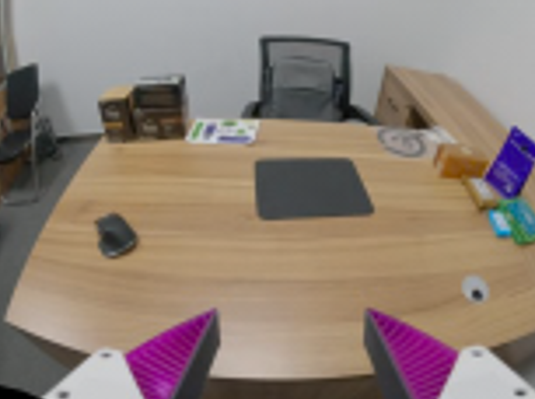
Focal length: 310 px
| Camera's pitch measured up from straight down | 47 deg |
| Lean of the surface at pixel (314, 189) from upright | 90 deg |
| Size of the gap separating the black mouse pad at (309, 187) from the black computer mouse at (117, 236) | 255 millimetres |
